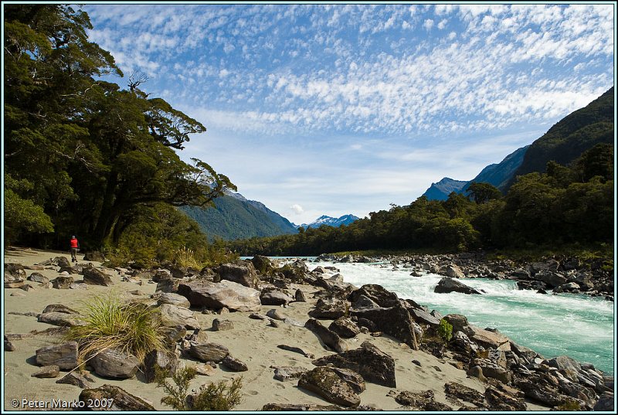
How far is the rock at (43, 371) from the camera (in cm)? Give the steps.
Opposite edges: (31, 373), (59, 373)
True size ≈ 32.5 cm
Size in the image = 59 - 31 = 28 px
Focal length ≈ 320 px
Depth = focal length * true size / size in the image = 320 * 32.5 / 28 = 371.4 cm
